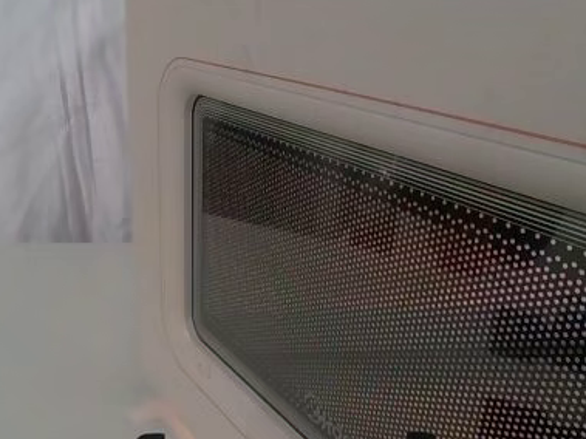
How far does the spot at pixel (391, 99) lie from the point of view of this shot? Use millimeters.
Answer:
Depth: 186 mm.
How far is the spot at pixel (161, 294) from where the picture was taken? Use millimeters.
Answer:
About 332 mm from the camera.
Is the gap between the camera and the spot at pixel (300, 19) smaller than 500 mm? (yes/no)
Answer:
Yes
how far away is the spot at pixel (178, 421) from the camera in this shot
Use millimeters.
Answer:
About 351 mm.
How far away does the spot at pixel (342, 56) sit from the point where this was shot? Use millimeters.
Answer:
Maybe 194 mm.
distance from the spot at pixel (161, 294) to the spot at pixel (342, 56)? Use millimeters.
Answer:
About 188 mm.
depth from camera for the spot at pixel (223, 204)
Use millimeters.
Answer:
Its depth is about 272 mm.
